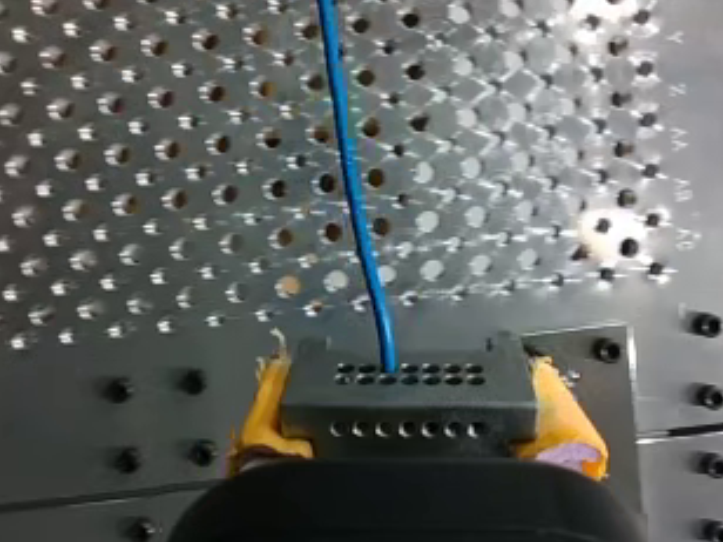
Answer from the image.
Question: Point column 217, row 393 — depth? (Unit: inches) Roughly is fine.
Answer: Roughly 12 inches

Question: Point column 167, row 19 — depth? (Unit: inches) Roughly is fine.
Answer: Roughly 11 inches

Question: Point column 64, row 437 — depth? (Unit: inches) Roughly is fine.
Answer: Roughly 12 inches

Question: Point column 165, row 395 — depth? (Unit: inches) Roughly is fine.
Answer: Roughly 12 inches

